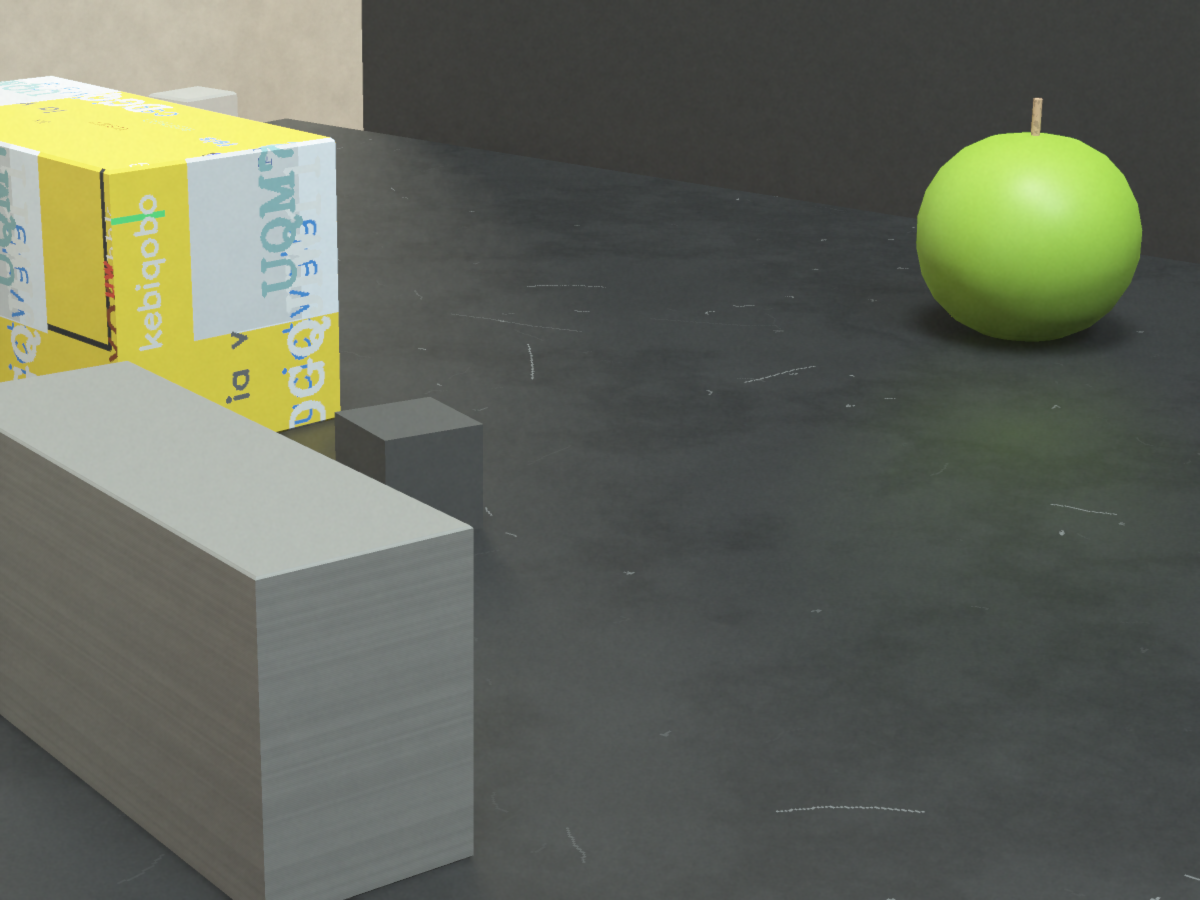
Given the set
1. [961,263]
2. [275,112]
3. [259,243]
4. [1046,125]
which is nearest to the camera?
[259,243]

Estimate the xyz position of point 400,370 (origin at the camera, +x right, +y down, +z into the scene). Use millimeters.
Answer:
(-53, -21, 622)

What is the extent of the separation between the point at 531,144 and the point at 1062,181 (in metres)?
0.40

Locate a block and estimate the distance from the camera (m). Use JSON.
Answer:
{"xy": [417, 453], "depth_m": 0.491}

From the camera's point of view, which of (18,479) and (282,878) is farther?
(18,479)

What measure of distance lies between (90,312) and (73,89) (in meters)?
0.11

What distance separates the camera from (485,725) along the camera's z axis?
408mm

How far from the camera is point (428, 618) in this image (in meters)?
0.34

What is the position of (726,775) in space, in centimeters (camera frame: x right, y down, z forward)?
(2.1, 5.5, 39.0)

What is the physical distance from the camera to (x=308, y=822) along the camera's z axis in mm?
339

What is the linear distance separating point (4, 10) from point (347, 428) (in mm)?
3521

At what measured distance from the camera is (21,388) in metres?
0.41

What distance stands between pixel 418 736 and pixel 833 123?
0.59 metres

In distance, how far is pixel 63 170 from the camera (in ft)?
1.73

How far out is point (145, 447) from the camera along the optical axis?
0.38 metres

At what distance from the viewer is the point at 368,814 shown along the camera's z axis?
34.6 cm

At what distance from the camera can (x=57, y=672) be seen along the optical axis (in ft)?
1.26

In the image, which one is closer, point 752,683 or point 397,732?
point 397,732
